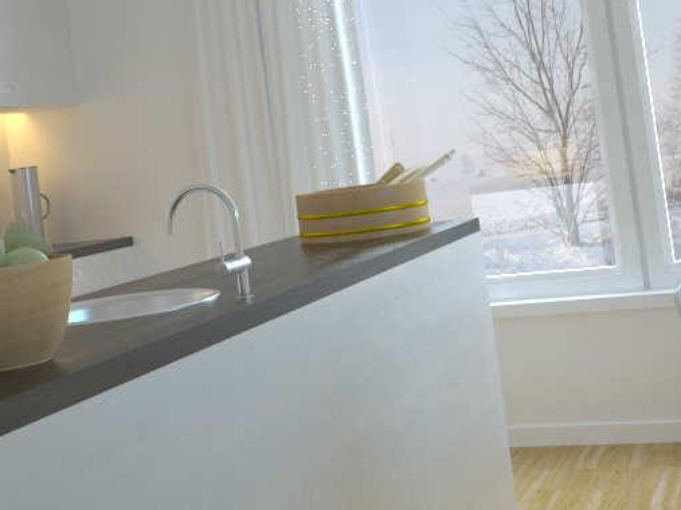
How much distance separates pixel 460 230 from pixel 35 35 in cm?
241

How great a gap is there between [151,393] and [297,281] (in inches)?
26.2

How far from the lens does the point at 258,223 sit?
4854 mm

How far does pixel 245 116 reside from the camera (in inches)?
191

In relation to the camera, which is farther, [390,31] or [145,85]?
[145,85]

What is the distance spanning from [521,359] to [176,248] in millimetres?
1522

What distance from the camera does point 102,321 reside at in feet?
6.83

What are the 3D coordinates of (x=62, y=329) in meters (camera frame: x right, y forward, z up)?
(-0.39, 1.69, -0.10)

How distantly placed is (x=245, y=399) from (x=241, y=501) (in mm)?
160

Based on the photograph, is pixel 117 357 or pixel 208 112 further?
pixel 208 112

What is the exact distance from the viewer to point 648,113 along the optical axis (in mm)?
4428

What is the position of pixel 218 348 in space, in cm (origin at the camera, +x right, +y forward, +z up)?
(-20, 194, -15)

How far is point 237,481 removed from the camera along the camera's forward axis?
1.96 metres

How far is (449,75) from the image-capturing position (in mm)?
4689

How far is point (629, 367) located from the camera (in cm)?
450

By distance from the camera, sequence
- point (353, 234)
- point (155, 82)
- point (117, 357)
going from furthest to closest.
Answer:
1. point (155, 82)
2. point (353, 234)
3. point (117, 357)

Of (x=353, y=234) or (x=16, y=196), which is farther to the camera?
(x=16, y=196)

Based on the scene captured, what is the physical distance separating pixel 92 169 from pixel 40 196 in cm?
29

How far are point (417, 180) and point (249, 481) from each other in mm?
1502

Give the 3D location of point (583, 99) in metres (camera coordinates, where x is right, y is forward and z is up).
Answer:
(0.93, 4.52, 0.59)

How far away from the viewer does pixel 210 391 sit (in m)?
1.90

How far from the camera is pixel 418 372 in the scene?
289cm

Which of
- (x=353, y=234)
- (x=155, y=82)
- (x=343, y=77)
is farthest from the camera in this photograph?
(x=155, y=82)
